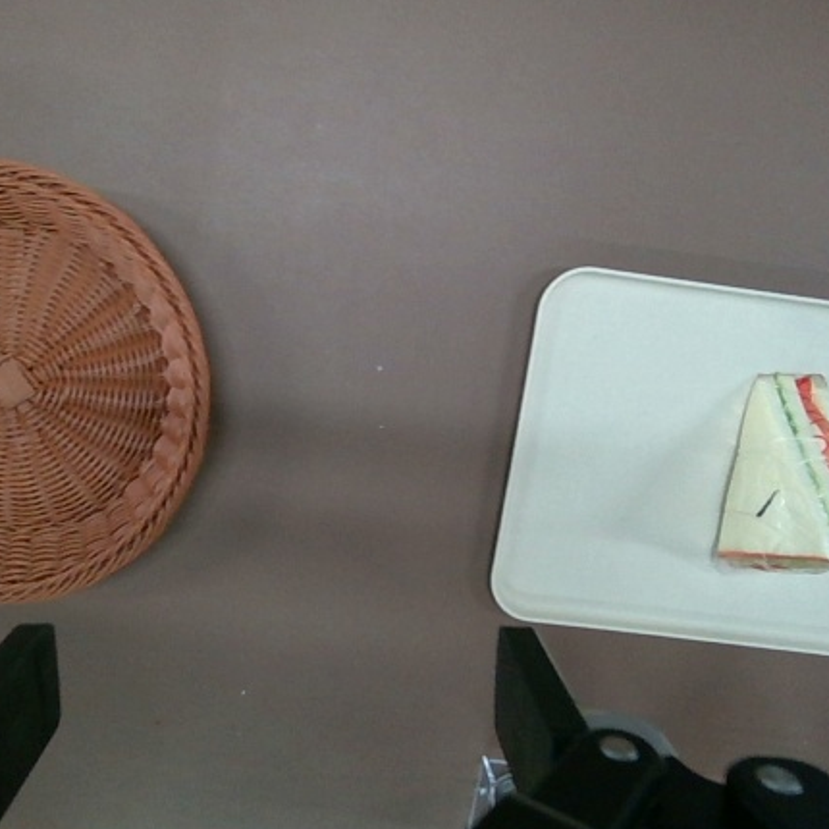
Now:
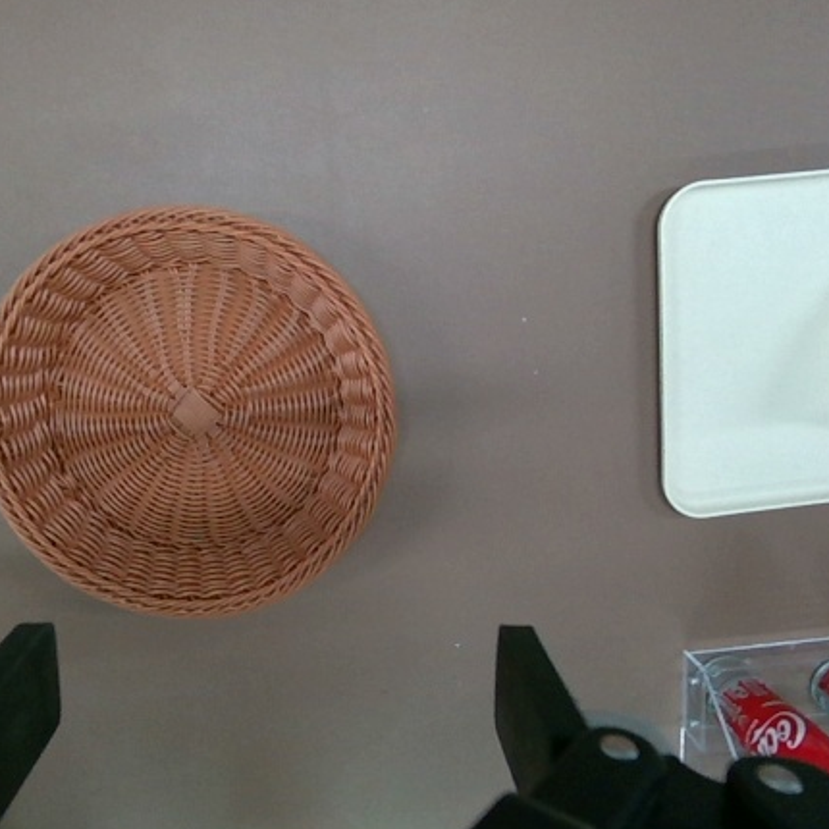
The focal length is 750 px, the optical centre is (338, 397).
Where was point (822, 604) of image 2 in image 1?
hidden
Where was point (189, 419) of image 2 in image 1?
[2, 389]
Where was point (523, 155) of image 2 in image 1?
[412, 197]
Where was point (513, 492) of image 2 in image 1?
[333, 546]
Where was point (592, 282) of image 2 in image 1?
[460, 346]
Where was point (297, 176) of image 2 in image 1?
[171, 164]
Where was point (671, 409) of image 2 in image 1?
[517, 499]
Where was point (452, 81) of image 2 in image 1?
[353, 104]
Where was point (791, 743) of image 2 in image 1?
out of view
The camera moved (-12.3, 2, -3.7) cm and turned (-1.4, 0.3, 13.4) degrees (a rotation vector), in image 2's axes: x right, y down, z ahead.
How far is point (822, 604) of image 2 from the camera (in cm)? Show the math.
Same point in image 1: hidden, so can't triangulate
Depth ≈ 63.6 cm
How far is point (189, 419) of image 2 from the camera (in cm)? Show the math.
Same point in image 1: (2, 389)
Lens distortion: small
Corrected for the turn = (2, 389) rotated by (1.4, -0.3, -13.4) degrees = (3, 449)
Parallax in x = 3 - 189 = -186 px
Pixels from centre = 3 - 338 = -335 px
Depth = (focal length × move right - pixels from centre × move ahead) / parallax = (750 × (-12.3) - (-335) × (-3.7)) / (-186) = (-9225 - 1239.5) / (-186) = -10464.5 / (-186) = 56.3 cm
